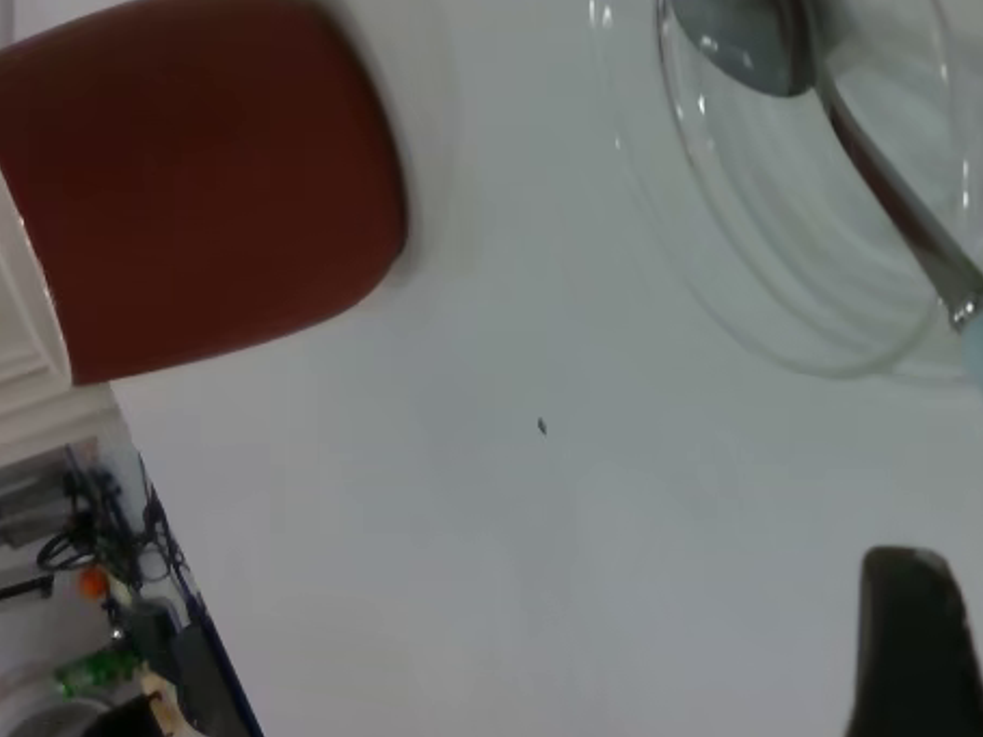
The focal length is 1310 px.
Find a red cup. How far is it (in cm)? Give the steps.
Position in the image: (197, 156)
Edges: (136, 3), (239, 347)
Size in the image = √((239 − 136)² + (347 − 3)²) = 359 px
Actual size ≈ 8.8 cm
Depth = focal length × actual size / size in the image = 1310 × 8.8 / 359 = 32.1 cm
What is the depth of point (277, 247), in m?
0.32
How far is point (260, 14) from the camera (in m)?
0.33
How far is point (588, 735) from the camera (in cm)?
36.9
